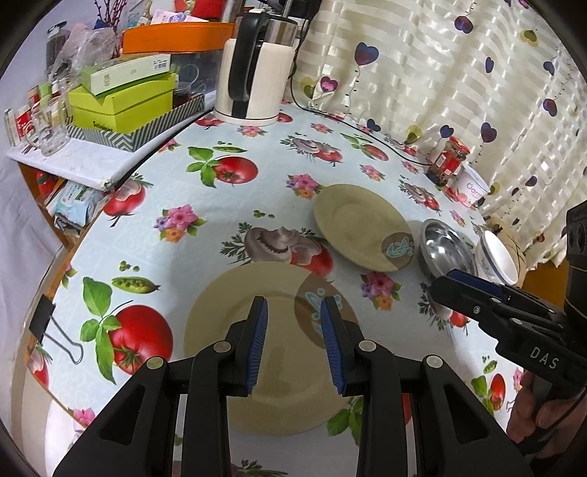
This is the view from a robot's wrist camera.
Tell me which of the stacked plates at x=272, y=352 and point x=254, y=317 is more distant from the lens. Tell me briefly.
The stacked plates at x=272, y=352 is deeper.
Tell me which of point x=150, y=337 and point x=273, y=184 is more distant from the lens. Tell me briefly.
Point x=273, y=184 is deeper.
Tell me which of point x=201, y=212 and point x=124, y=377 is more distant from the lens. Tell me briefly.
Point x=201, y=212 is deeper.
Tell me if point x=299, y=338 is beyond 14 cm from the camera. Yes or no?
Yes
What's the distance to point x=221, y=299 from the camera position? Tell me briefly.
Roughly 18 cm from the viewpoint.
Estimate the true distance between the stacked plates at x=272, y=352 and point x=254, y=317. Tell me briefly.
The distance is about 9 cm.
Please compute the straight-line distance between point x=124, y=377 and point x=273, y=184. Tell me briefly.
roughly 29 cm
